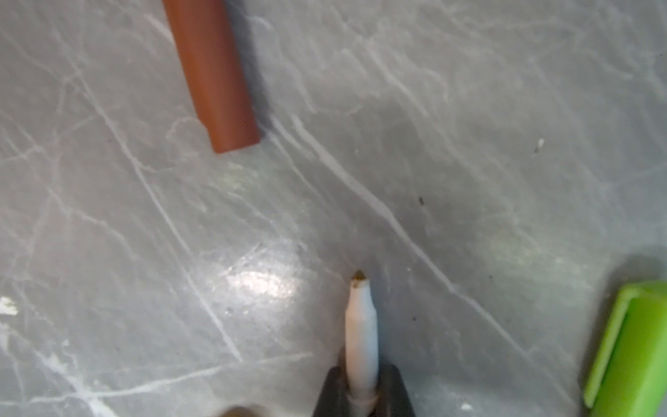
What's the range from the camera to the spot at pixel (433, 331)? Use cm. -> 9 centimetres
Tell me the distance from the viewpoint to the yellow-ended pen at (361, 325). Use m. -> 0.09 metres
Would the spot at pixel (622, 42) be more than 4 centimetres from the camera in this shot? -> yes
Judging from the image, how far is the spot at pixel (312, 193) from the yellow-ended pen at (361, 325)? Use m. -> 0.03 metres
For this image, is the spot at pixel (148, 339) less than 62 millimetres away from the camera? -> no
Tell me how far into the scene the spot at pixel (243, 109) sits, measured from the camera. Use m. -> 0.08 metres
